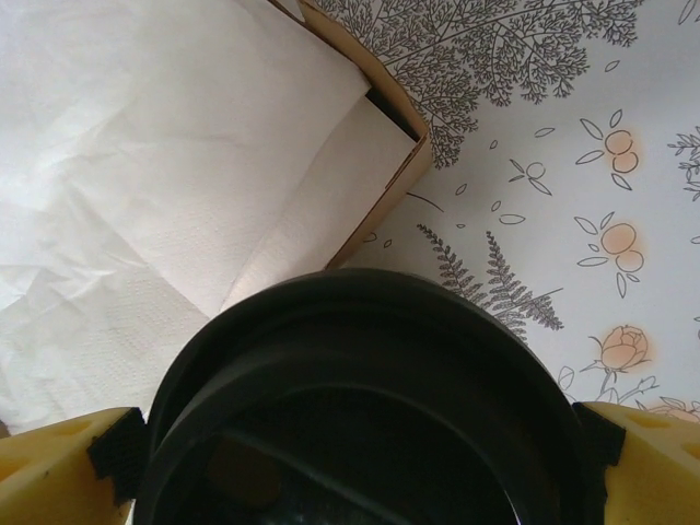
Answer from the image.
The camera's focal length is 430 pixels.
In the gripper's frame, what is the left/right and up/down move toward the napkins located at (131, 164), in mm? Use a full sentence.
It's 82 mm left and 38 mm up in the gripper's frame.
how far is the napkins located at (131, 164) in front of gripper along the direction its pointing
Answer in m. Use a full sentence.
The napkins located at (131, 164) lies ahead of the gripper tips, along the gripper axis, by 0.089 m.
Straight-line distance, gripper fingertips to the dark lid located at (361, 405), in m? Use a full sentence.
The distance from the fingertips to the dark lid located at (361, 405) is 0.023 m.
